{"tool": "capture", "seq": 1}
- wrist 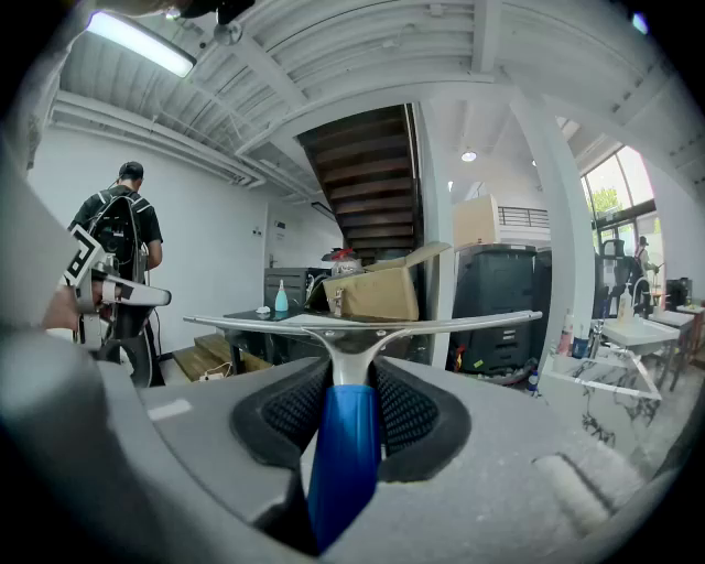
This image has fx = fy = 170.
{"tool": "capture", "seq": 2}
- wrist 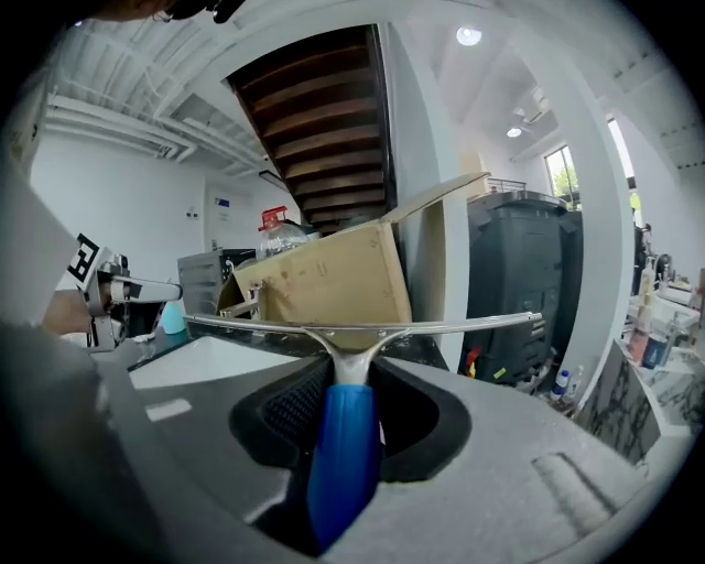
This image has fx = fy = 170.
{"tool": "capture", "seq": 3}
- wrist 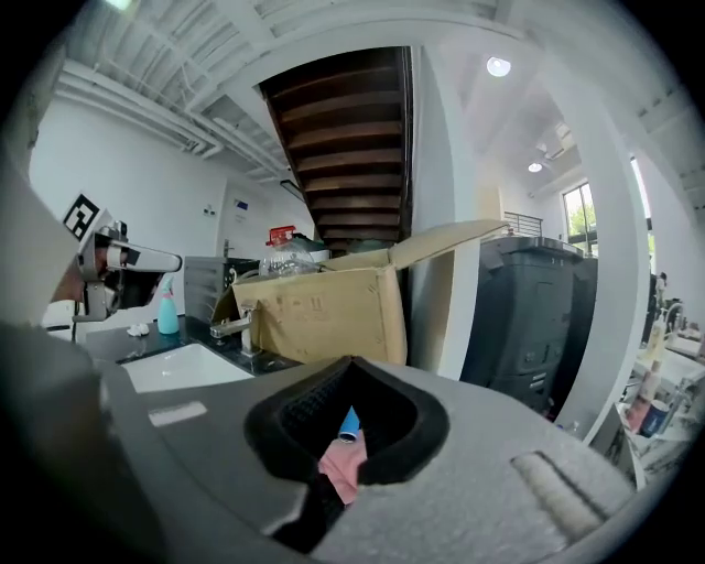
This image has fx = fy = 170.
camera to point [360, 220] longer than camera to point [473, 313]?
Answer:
yes
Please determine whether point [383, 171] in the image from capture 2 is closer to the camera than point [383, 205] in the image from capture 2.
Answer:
yes
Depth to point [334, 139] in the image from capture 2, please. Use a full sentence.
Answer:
Relative to the camera, point [334, 139] in the image from capture 2 sits at a depth of 4.4 feet.
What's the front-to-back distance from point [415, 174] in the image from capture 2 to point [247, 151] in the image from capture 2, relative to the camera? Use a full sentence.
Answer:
The depth of point [247, 151] in the image from capture 2 exceeds that of point [415, 174] in the image from capture 2 by 2.6 feet.
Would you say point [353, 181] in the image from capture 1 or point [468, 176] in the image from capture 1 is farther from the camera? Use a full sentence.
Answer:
Of the two, point [353, 181] in the image from capture 1 and point [468, 176] in the image from capture 1, the farther is point [468, 176] in the image from capture 1.
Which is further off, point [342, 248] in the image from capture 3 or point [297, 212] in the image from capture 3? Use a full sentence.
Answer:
Between point [297, 212] in the image from capture 3 and point [342, 248] in the image from capture 3, the one that lies farther from the camera is point [297, 212] in the image from capture 3.
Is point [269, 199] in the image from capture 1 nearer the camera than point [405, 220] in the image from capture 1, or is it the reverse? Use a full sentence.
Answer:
For point [269, 199] in the image from capture 1 versus point [405, 220] in the image from capture 1, closer to the camera is point [405, 220] in the image from capture 1.
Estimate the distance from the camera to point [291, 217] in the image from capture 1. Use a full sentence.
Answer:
The image puts point [291, 217] in the image from capture 1 at a depth of 10.6 feet.
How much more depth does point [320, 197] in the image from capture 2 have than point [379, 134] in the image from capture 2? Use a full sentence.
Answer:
How much farther point [320, 197] in the image from capture 2 is than point [379, 134] in the image from capture 2 from the camera: 2.7 feet.
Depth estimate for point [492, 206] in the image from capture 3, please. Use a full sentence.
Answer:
The camera is separated from point [492, 206] in the image from capture 3 by 4.4 feet.
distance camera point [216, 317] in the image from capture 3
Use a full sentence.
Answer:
Seen from the camera, point [216, 317] in the image from capture 3 lies at a depth of 1.8 feet.
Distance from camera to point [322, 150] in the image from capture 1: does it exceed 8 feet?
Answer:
no
